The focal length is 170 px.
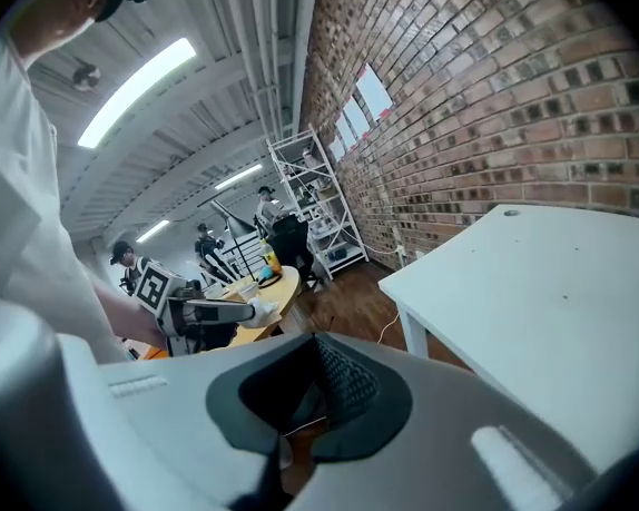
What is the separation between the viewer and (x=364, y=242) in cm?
222.4

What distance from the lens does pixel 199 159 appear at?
2.635 metres

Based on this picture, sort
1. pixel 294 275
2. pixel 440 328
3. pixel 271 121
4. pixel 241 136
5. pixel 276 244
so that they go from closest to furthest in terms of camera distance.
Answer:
pixel 440 328
pixel 294 275
pixel 276 244
pixel 271 121
pixel 241 136

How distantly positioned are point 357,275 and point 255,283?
66.98 inches

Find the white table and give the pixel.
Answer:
[559, 290]

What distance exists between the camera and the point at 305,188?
2.210 m

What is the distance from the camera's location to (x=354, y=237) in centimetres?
237.1

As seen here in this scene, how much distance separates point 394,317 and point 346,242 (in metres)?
1.599

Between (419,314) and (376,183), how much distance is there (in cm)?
125.1

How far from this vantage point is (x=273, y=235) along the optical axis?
68.95 inches

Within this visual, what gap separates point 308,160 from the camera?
2025mm

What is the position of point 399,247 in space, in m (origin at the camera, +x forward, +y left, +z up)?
(1.411, -0.702, 0.067)

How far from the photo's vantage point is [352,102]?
96.0cm

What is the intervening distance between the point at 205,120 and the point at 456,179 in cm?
331.4

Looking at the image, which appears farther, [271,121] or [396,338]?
[271,121]

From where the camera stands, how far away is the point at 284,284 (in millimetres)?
734

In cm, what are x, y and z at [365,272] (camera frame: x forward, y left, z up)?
(212.2, -59.3, -21.5)

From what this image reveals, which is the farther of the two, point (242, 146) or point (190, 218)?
point (190, 218)
